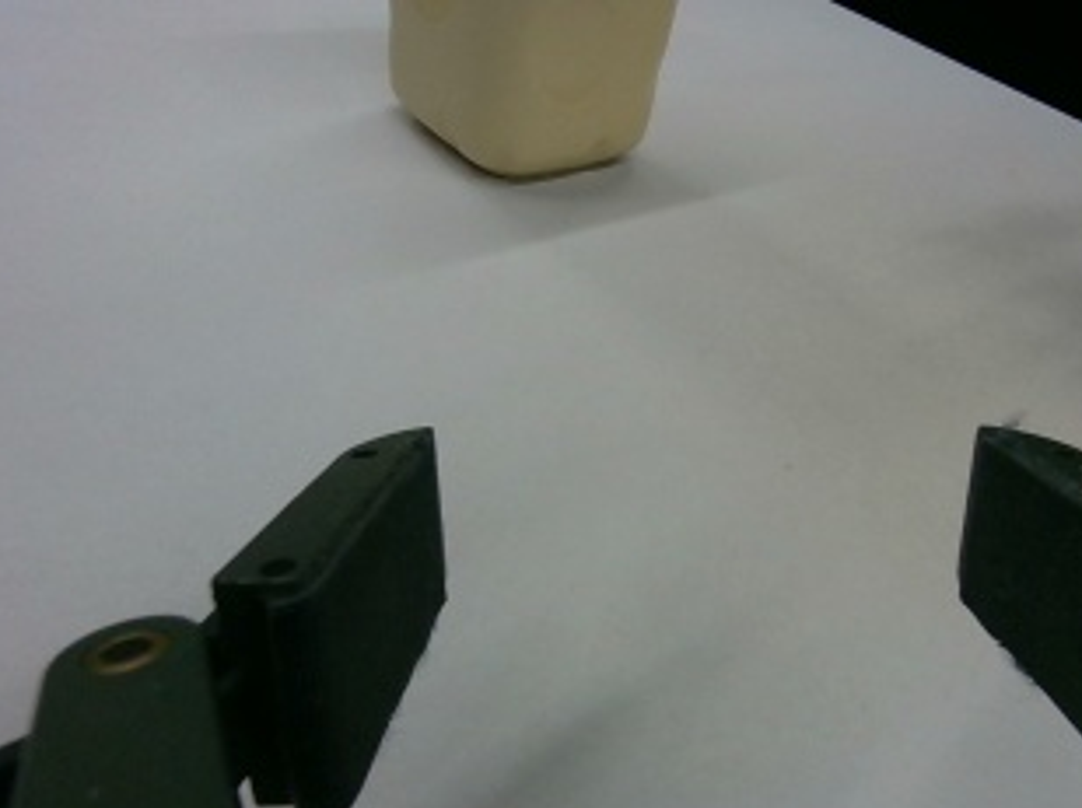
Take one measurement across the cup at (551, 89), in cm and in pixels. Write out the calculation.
Physical span ~ 9.7 cm
Endpoints: (393, 89), (653, 89)
Span in pixels = 653 - 393 = 260 px
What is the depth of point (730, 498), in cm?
19.0
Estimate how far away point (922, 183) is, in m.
0.37
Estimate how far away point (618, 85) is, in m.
0.28
